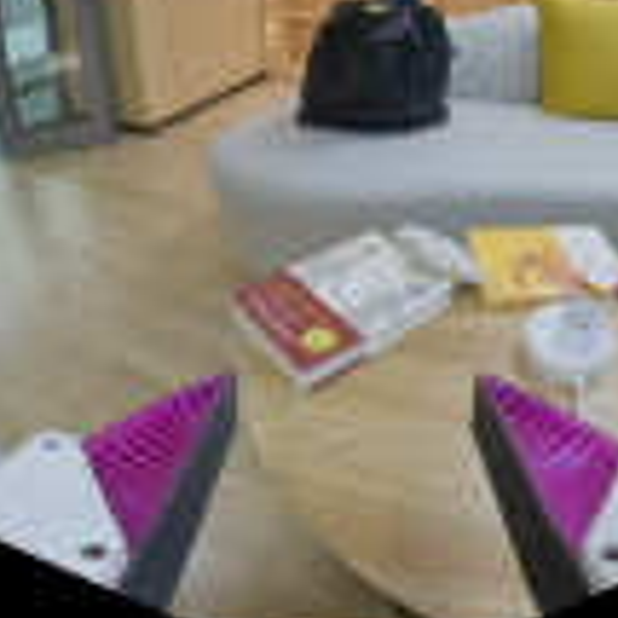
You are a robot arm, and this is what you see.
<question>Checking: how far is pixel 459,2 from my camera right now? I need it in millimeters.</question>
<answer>2396 mm</answer>
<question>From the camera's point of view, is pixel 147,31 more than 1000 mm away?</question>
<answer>yes</answer>
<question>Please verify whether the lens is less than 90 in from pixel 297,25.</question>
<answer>no</answer>
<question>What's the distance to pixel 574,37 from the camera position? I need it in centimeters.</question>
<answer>109.7 cm</answer>
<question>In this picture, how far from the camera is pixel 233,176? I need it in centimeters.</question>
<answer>111.4 cm</answer>
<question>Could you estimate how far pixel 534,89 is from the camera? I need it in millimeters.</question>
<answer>1264 mm</answer>
